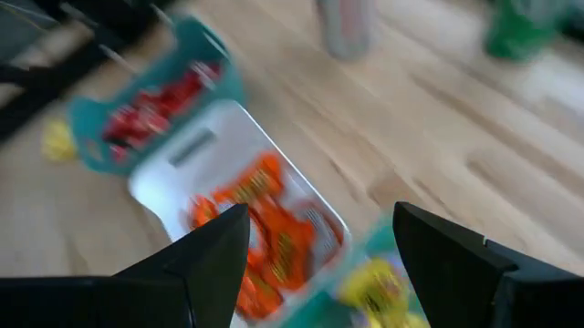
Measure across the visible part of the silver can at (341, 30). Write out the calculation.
True span ≈ 6.2 cm
Endpoints: (320, 30), (372, 30)
Apparent span = 372 − 320 = 52 px
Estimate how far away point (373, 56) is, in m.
0.375
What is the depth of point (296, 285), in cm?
27.2
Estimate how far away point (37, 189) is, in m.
0.440
